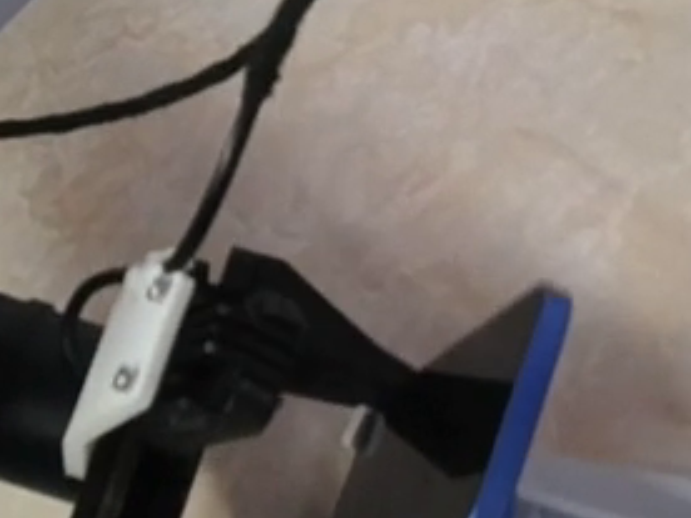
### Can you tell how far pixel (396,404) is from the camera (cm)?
39.7

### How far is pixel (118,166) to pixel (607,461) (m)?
0.326

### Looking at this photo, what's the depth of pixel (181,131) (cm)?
61.0

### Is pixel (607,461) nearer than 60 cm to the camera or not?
yes

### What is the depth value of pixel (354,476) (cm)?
40.8

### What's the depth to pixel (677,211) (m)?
0.421

